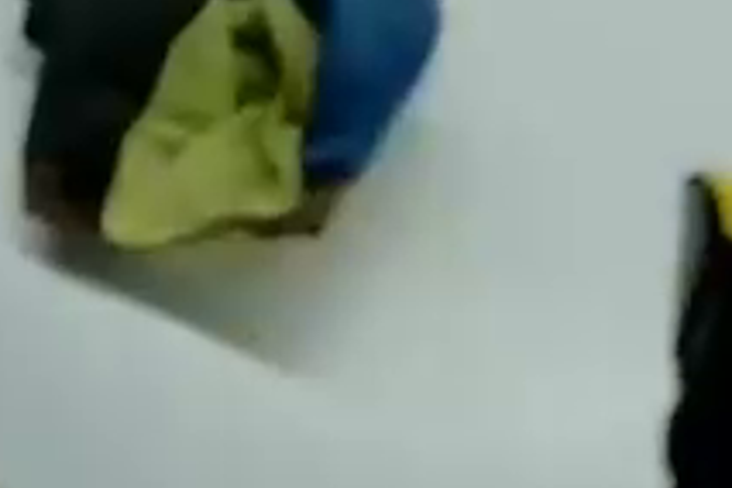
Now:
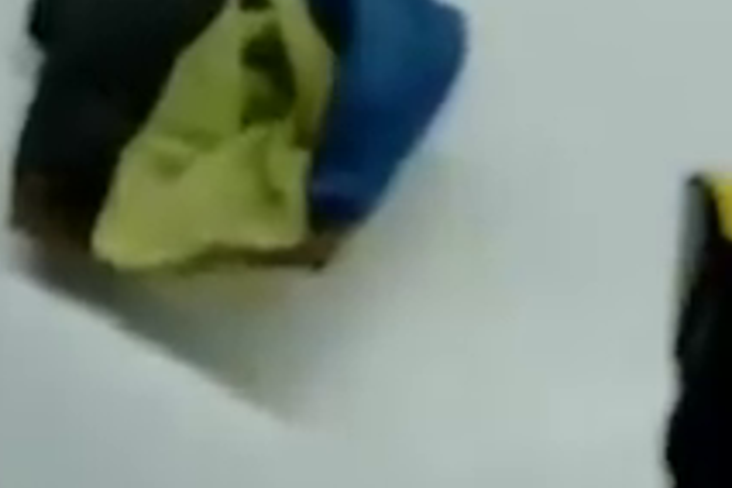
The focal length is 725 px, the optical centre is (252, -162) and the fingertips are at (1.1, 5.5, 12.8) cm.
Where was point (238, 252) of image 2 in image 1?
[239, 222]
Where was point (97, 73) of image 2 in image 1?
[97, 67]
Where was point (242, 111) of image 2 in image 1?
[235, 93]
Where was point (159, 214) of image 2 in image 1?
[162, 193]
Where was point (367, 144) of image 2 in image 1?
[353, 116]
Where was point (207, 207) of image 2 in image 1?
[208, 184]
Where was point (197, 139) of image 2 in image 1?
[192, 120]
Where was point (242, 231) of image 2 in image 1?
[242, 204]
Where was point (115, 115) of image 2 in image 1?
[117, 102]
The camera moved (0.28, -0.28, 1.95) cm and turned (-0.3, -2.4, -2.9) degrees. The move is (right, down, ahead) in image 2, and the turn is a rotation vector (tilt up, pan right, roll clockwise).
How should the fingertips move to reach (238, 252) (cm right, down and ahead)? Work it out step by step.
Match in image 1: (239, 222)
Lens distortion: too large to triangulate
Estimated depth: about 22.1 cm
Right of the camera: about -0.5 cm
Down from the camera: about 14.3 cm
Offset = (right, down, depth) - fingertips = (-0.5, 14.3, 22.1) - (1.1, 5.5, 12.8) = (-1.6, 8.8, 9.3) cm
Between the fingers? no
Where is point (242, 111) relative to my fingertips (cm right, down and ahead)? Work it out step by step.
Match in image 1: (235, 93)
Lens distortion: too large to triangulate
Estimated depth: about 28.4 cm
Right of the camera: about -0.4 cm
Down from the camera: about 11.2 cm
Offset = (right, down, depth) - fingertips = (-0.4, 11.2, 28.4) - (1.1, 5.5, 12.8) = (-1.5, 5.7, 15.6) cm
Between the fingers? no
